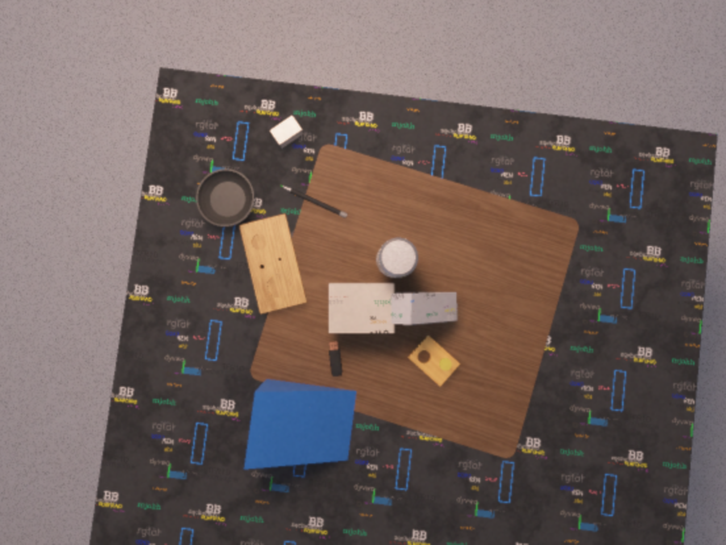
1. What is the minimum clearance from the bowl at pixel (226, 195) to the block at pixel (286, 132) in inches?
2.8
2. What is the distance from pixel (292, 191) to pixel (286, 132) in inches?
3.6
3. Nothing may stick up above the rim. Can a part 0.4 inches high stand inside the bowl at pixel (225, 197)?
yes
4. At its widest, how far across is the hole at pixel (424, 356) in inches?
0.8
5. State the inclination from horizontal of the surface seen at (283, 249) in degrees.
0
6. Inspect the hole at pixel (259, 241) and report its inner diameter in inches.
0.9
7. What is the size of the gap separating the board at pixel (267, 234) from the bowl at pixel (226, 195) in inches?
0.3
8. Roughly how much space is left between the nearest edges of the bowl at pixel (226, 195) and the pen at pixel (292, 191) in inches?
1.7
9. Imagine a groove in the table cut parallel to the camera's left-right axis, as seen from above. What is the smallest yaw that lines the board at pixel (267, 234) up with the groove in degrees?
76
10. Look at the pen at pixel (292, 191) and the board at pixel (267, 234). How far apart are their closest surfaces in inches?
1.3
